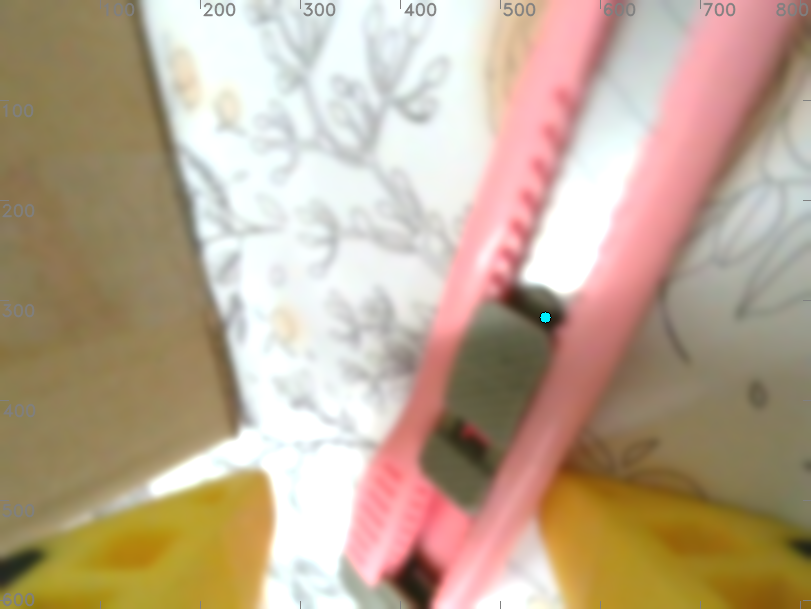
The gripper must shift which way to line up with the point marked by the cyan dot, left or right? right
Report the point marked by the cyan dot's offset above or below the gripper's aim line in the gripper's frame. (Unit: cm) up by 3.8cm
